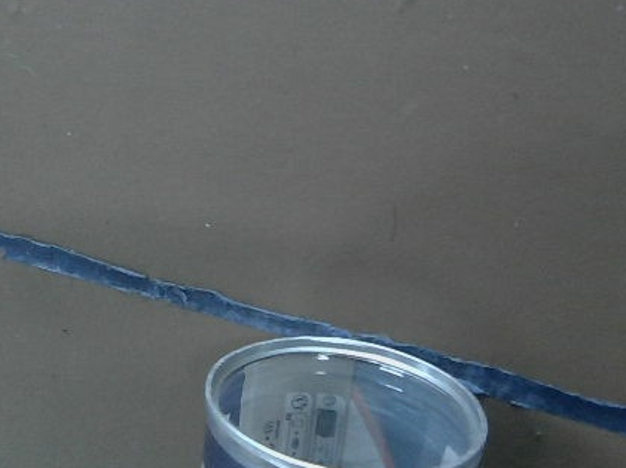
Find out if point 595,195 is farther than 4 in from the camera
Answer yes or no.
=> yes
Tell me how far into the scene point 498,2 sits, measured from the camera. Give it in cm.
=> approx. 19.6 cm
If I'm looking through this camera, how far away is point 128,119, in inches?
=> approx. 8.6 in
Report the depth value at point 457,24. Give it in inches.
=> approx. 7.8 in
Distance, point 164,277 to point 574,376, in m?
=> approx. 0.133 m
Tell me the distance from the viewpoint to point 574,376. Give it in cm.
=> approx. 21.5 cm
